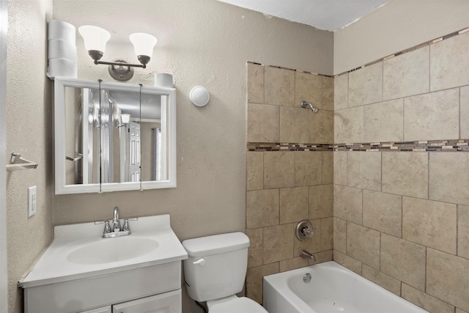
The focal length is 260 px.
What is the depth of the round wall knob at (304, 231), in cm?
210.4
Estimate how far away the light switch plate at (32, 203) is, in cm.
114.9
